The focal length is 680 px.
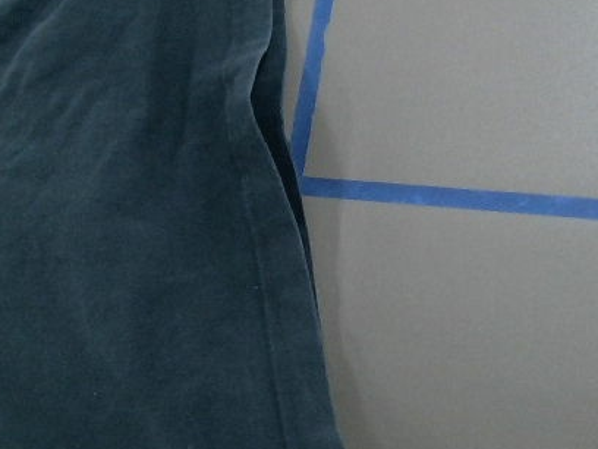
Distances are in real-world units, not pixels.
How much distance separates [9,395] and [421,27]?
263 millimetres

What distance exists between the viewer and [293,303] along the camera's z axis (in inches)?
11.87

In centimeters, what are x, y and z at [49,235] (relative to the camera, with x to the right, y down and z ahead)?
(-12.1, 0.6, 34.2)

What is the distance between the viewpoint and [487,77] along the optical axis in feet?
1.062

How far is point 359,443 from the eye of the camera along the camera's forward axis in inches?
10.90

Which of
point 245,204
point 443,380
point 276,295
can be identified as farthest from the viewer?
point 245,204

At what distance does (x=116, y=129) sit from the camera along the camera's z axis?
0.359 meters

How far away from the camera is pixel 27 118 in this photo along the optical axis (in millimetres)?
374

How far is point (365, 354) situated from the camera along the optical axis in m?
0.289

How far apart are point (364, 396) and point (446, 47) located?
0.572 ft

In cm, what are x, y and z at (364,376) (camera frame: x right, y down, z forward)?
(2.8, 6.5, 28.6)

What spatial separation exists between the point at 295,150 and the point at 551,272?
134 millimetres

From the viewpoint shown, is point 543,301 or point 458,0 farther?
point 458,0

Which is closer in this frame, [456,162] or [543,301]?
[543,301]

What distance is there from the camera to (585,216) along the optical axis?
288mm

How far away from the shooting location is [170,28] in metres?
0.373

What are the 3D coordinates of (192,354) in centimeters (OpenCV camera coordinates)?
(-4.7, 5.8, 30.3)

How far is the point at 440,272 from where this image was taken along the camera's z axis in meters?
0.295

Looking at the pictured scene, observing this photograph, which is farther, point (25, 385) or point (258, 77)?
point (258, 77)

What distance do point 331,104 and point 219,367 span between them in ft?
0.455

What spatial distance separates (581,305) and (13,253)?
26.7cm

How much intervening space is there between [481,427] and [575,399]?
39 millimetres

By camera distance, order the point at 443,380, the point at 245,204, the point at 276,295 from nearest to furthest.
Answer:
1. the point at 443,380
2. the point at 276,295
3. the point at 245,204
